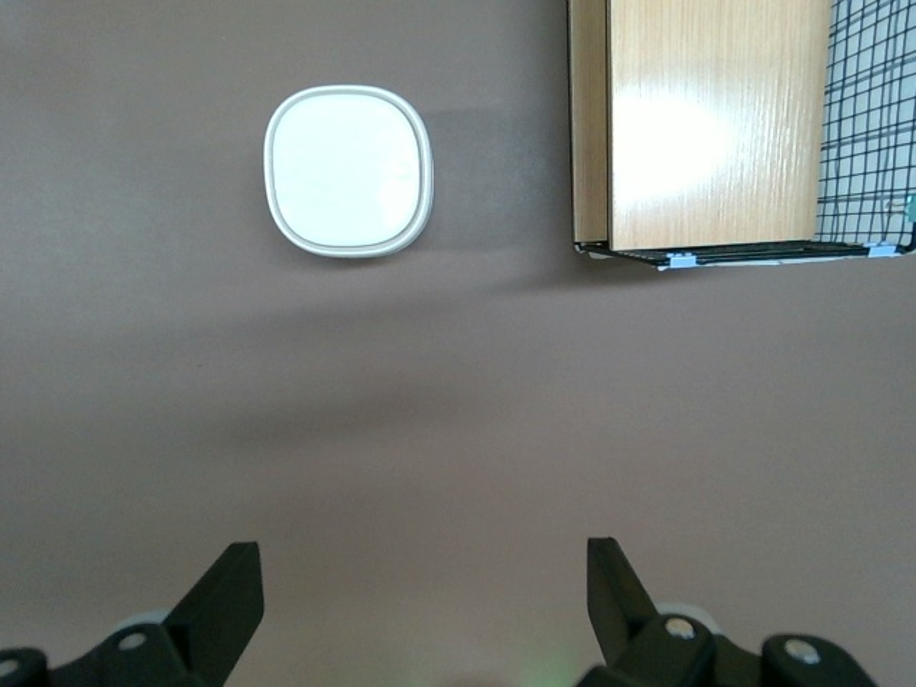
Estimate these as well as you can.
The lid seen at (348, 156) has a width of 13cm.
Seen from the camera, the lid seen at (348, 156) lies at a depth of 43cm.
